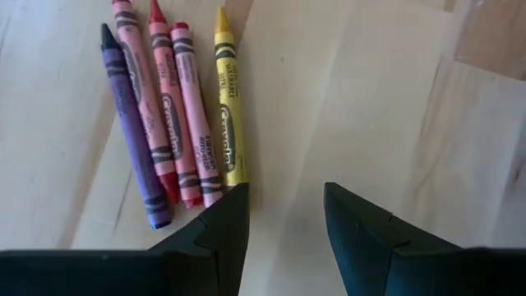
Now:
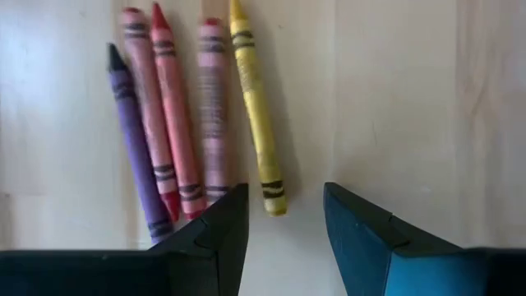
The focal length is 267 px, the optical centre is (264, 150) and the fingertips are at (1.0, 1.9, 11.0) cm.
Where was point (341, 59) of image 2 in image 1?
[326, 102]
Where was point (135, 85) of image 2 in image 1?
[127, 66]
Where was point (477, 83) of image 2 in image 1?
[429, 160]
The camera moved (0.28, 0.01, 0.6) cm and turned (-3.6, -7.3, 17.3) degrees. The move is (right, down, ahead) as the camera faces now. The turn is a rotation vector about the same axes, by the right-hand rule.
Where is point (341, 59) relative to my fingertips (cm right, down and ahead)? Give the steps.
In image 1: (326, 102)
Lens distortion: small
Without the rotation = (326, 102) rotated by (3.6, 7.3, -17.3) degrees = (343, 60)
Parallax in x = 343 - 341 = 2 px, too small to triangulate
Depth ≈ 10.5 cm
Right of the camera = (x - centre x) · depth / focal length = (341 - 264) · 10.5 / 267 = 3.0 cm
Down from the camera = (y - centre y) · depth / focal length = (59 - 150) · 10.5 / 267 = -3.6 cm
Offset = (right, down, depth) - fingertips = (3.0, -3.6, 10.5) - (1.0, 1.9, 11.0) = (2.0, -5.5, -0.5) cm
Between the fingers? no
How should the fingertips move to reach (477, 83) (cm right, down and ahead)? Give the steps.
In image 1: (429, 160)
Lens distortion: small
Without the rotation = (429, 160) rotated by (3.6, 7.3, -17.3) degrees = (473, 84)
Parallax in x = 473 - 477 = -4 px, too small to triangulate
Depth ≈ 10.0 cm
Right of the camera = (x - centre x) · depth / focal length = (477 - 264) · 10.0 / 267 = 8.0 cm
Down from the camera = (y - centre y) · depth / focal length = (83 - 150) · 10.0 / 267 = -2.5 cm
Offset = (right, down, depth) - fingertips = (8.0, -2.5, 10.0) - (1.0, 1.9, 11.0) = (7.0, -4.4, -1.0) cm
Between the fingers? no
